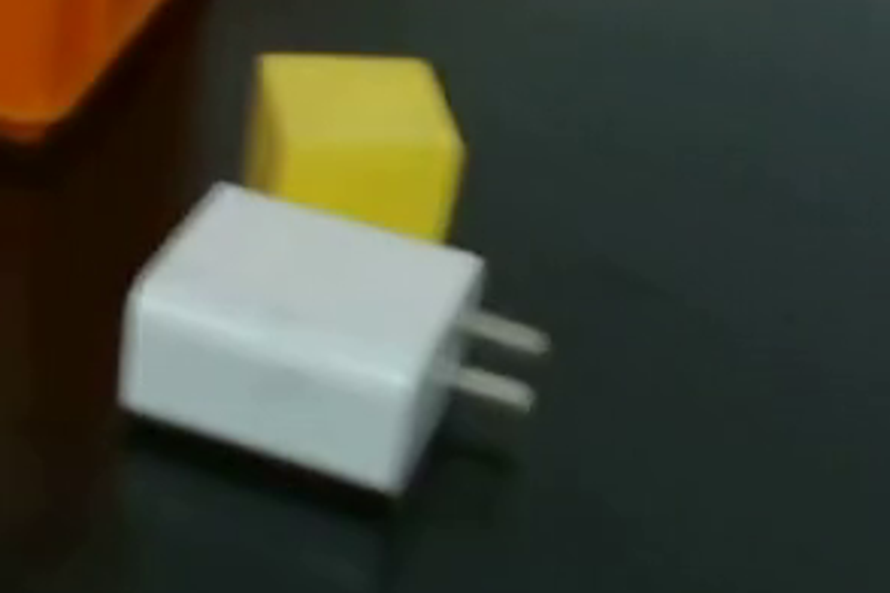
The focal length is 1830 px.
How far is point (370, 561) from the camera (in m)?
0.318
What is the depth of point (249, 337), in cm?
32.4
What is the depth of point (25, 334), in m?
0.357
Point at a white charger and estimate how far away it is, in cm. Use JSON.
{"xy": [298, 334], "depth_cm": 32.4}
